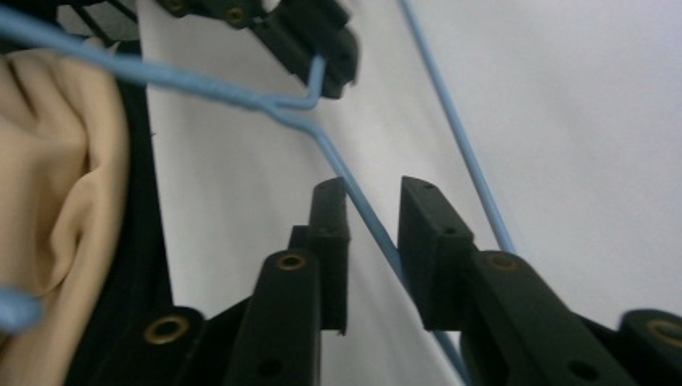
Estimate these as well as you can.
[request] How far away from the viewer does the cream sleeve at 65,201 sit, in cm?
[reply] Approximately 28.1 centimetres.
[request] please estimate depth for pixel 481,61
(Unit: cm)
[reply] Approximately 19.7 centimetres.
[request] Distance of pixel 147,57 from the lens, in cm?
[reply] Approximately 27.3 centimetres.
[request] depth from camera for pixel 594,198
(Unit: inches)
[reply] Approximately 6.3 inches.
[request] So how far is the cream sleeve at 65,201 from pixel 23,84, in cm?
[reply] Approximately 14.4 centimetres.
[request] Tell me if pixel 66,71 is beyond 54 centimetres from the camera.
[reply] No.
